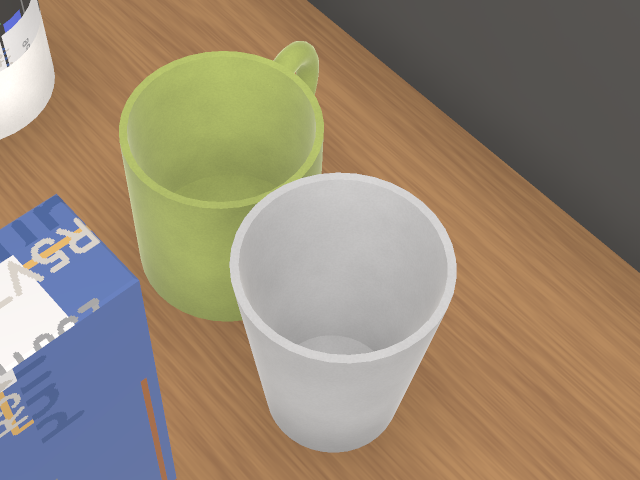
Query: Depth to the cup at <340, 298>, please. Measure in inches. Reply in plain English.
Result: 17.5 in or so.
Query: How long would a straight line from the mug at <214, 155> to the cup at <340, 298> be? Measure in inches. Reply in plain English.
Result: Just about 3.7 in.
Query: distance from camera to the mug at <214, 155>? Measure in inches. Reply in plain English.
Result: 19.5 in, roughly.
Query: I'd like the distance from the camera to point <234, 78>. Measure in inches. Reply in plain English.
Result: Around 17.9 in.
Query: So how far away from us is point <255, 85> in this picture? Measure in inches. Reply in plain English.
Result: Looks like 18.0 in.
